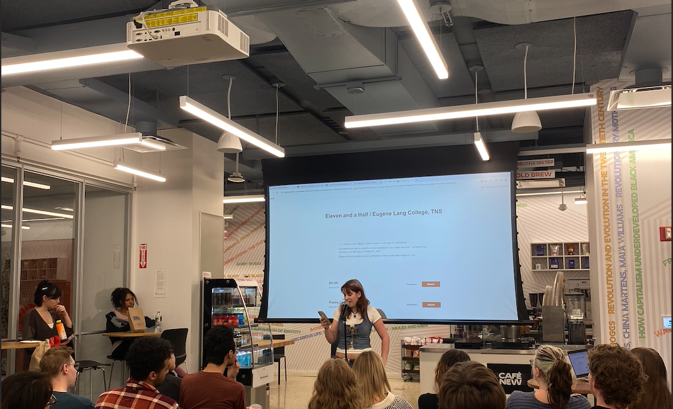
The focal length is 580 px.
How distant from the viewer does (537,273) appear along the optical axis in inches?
454

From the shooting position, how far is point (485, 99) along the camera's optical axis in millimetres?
7125

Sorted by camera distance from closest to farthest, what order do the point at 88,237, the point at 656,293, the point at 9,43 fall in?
the point at 9,43, the point at 656,293, the point at 88,237

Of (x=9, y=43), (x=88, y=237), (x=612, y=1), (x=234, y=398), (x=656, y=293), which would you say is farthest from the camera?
(x=88, y=237)

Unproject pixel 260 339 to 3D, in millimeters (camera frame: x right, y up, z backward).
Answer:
(-905, -1611, -6906)

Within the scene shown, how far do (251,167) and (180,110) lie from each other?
2.58m

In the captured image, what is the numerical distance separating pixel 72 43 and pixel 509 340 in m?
5.14

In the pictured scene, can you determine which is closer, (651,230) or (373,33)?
(373,33)

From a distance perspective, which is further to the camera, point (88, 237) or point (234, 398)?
point (88, 237)

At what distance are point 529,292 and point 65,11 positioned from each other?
378 inches

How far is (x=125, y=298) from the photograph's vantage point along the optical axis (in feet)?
23.7

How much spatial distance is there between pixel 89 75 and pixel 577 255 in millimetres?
9486

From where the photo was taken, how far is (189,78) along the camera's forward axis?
243 inches

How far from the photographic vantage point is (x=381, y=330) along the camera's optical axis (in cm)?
504

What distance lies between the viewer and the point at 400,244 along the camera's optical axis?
634 centimetres

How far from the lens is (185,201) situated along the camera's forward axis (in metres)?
7.69

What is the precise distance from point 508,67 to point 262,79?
2621 millimetres

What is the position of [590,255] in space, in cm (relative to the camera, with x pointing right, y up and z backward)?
(290, -59, -662)

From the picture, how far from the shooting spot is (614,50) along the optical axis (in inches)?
219

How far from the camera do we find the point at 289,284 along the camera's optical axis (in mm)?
6629

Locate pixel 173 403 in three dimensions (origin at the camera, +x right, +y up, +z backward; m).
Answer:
(-0.79, -0.96, -2.81)

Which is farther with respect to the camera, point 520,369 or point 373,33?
point 520,369

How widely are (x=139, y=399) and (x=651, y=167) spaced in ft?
17.9
